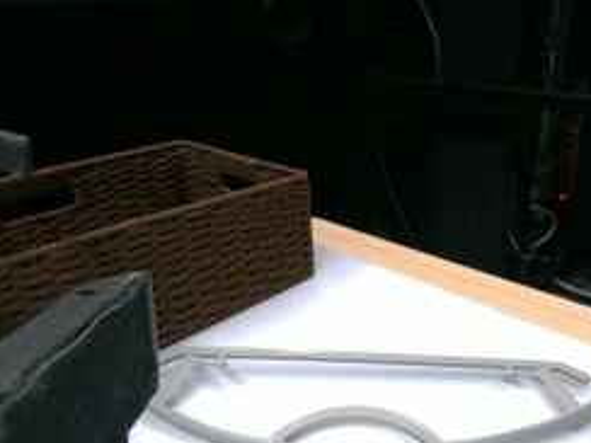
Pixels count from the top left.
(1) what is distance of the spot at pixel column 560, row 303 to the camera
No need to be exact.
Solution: 525 mm
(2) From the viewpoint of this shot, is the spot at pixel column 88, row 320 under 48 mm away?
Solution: no
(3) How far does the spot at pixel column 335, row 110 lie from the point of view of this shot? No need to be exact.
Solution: 1506 mm
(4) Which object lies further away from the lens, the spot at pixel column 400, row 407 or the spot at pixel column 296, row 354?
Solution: the spot at pixel column 296, row 354
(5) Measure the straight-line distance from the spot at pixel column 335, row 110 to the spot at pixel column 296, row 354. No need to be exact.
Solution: 1148 mm
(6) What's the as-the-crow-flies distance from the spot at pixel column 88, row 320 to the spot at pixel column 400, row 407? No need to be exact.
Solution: 361 mm
